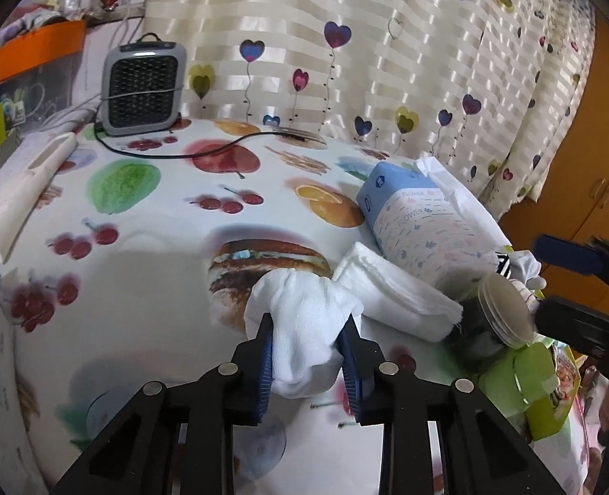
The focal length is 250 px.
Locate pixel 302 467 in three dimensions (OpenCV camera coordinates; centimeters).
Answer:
(-0.1, 11.4, 9.5)

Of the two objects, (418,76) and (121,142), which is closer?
(121,142)

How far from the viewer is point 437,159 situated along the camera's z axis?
687mm

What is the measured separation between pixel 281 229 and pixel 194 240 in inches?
2.93

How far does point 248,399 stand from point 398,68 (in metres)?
0.646

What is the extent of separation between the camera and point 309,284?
0.376 feet

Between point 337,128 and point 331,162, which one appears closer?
point 331,162

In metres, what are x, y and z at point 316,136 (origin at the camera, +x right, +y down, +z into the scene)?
(0.022, -0.195, 0.418)

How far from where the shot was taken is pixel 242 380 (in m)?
0.074

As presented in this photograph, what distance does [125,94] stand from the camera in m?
0.219

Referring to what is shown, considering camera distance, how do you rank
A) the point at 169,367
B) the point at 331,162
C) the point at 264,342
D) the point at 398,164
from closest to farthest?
the point at 264,342 < the point at 169,367 < the point at 331,162 < the point at 398,164

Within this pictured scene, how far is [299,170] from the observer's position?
1.009ft

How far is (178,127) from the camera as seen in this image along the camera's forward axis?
1.036ft

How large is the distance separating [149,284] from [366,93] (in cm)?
57.0

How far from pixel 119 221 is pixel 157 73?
21.3 centimetres

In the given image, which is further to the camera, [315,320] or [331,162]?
[331,162]

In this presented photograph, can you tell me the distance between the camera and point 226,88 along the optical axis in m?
0.401

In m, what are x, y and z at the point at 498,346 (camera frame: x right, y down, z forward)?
(0.147, 0.074, 0.139)

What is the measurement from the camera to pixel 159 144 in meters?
0.268

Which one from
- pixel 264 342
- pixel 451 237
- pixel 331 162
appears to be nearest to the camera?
pixel 264 342

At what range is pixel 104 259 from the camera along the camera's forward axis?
0.142 metres

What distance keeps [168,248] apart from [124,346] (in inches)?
3.13

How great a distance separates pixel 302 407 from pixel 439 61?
2.327 feet
